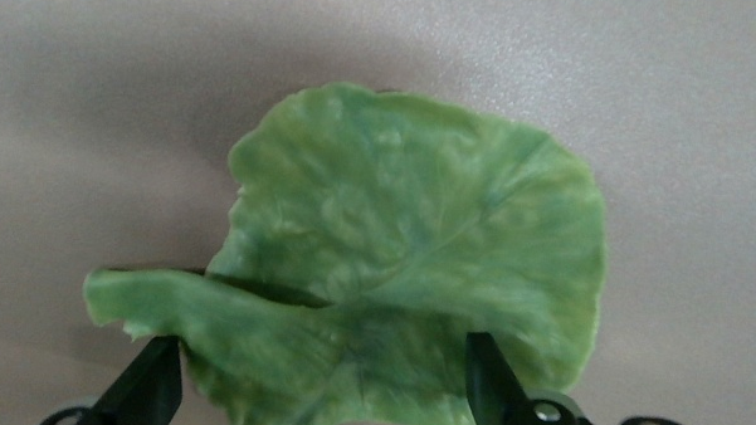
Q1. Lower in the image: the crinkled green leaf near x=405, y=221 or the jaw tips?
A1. the jaw tips

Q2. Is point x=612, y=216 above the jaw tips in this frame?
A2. yes

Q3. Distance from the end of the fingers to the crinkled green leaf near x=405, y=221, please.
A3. 57 millimetres

